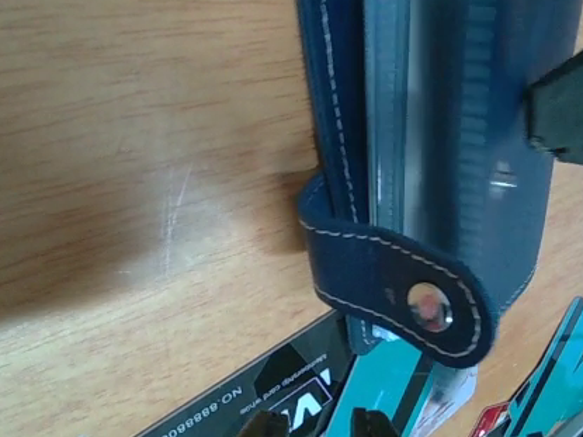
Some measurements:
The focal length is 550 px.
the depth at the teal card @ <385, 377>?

0.178 m

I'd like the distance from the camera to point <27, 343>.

0.097 m

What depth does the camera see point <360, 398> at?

0.174 m

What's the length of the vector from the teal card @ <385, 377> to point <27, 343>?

0.116 m

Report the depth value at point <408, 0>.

0.108 m

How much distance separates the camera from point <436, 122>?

0.116 m

